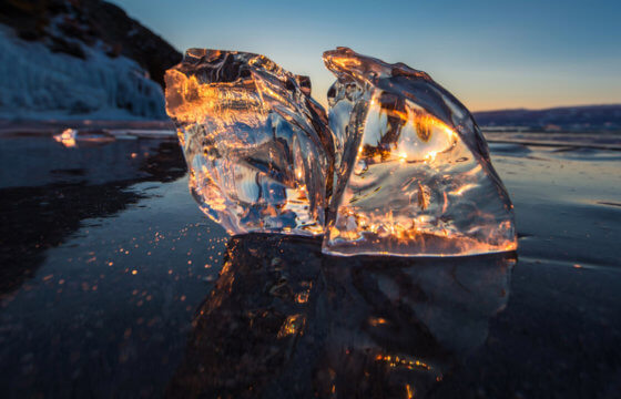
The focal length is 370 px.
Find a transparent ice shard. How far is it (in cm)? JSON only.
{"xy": [409, 167], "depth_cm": 50.4}
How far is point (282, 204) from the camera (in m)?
0.59
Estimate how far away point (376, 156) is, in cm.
50.4
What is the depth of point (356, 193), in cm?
50.4
